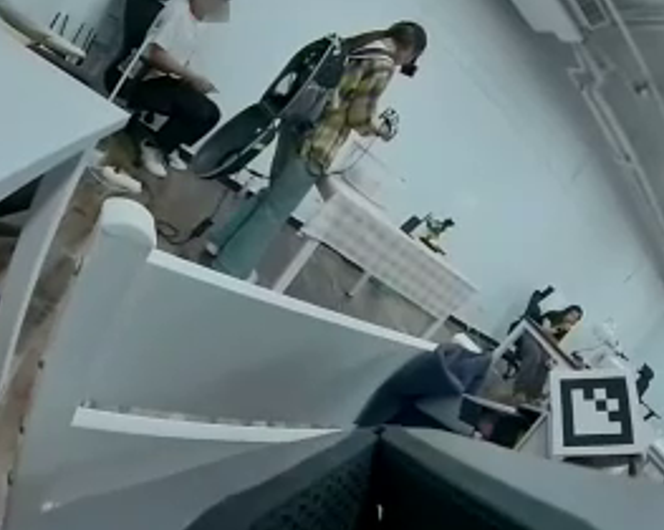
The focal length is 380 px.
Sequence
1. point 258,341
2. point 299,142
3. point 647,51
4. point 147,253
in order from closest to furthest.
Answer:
point 147,253 → point 258,341 → point 299,142 → point 647,51

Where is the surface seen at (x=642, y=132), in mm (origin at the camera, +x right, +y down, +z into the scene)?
(3299, -1429, 3169)

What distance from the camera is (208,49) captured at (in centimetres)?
257.5

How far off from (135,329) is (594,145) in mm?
4716

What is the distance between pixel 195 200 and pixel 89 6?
4.526 feet

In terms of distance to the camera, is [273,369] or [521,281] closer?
[273,369]

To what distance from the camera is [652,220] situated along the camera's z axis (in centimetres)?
393.4

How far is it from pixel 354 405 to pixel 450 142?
3358 mm

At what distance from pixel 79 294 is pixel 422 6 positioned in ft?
11.12

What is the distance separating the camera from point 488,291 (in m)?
4.16

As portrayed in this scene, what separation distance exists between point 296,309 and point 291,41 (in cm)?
298.9

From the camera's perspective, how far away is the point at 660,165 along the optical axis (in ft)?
11.05

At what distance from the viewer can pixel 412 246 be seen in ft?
5.72

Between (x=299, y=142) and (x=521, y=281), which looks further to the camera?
(x=521, y=281)

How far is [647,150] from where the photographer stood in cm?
327.3

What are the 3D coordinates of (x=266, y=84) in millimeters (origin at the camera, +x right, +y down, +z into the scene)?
(-527, -1388, 2779)

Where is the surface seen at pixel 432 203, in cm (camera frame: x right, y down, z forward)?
(95.4, -59.2, 349.9)

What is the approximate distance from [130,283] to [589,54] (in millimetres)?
3757

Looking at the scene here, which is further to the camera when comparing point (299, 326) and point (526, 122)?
point (526, 122)

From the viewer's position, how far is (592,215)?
3987 millimetres

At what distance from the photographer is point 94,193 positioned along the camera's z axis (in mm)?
1738

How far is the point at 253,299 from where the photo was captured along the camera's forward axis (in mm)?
220

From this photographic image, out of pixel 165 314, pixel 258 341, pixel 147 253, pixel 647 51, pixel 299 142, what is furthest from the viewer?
pixel 647 51
